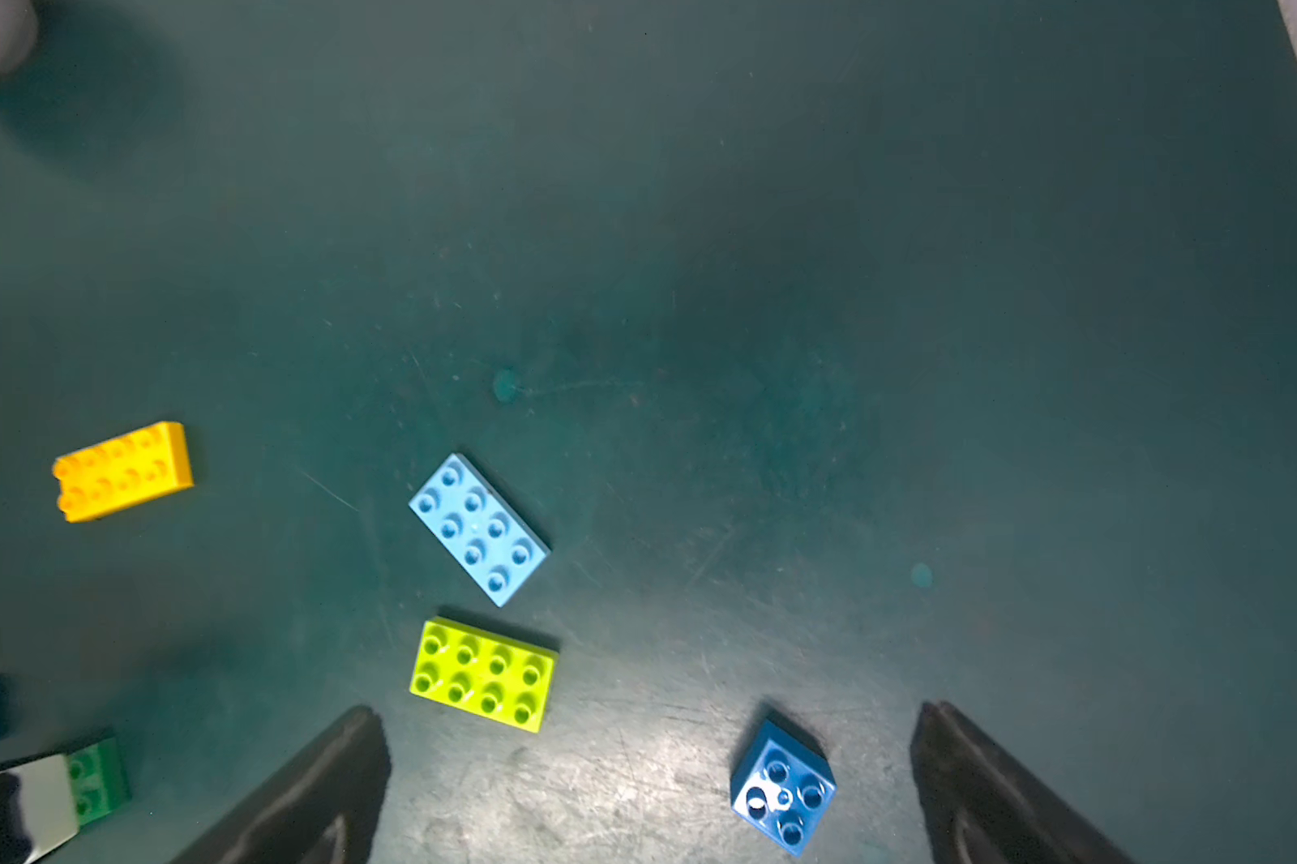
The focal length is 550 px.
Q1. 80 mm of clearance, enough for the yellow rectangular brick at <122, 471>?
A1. yep

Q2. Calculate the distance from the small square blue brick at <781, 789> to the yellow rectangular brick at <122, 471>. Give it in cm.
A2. ~36.3 cm

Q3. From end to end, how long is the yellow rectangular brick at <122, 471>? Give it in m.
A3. ~0.074 m

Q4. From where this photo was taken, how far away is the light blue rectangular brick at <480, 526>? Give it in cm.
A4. ~26.4 cm

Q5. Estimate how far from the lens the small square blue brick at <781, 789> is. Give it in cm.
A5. ~23.4 cm

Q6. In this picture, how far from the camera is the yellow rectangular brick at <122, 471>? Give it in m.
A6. ~0.291 m

